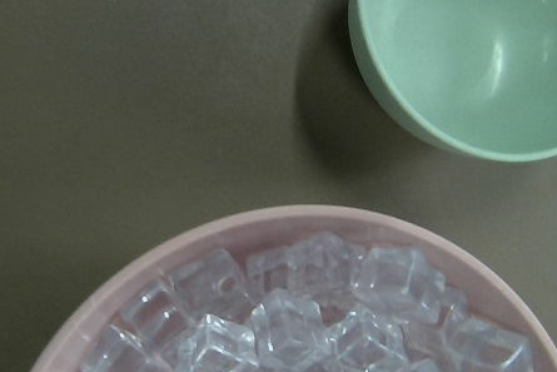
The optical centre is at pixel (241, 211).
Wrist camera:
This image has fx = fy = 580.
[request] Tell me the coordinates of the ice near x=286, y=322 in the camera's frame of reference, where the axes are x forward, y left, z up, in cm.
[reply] 22.1, -1.7, -4.3
